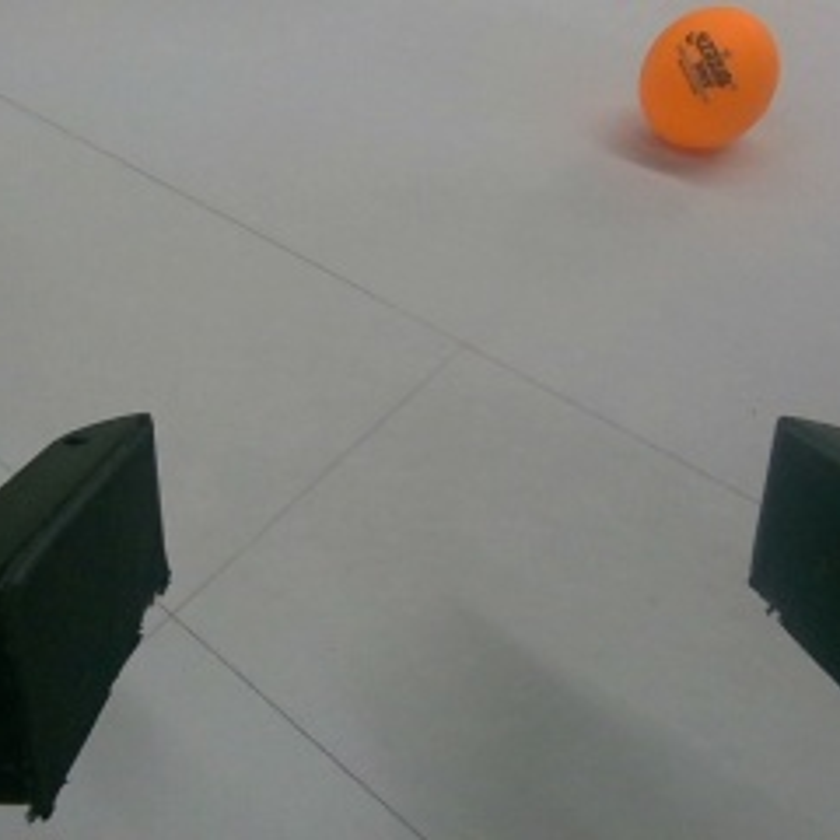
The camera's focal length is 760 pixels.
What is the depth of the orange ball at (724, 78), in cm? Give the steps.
Actual size ≈ 3.8 cm
Opposite edges: (642, 78), (778, 78)
Size in pixels = 778 - 642 = 136 px
Distance = focal length * actual size / size in pixels = 760 * 3.8 / 136 = 21.2 cm
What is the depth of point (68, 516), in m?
0.07
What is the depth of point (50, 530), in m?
0.07
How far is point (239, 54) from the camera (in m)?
0.29
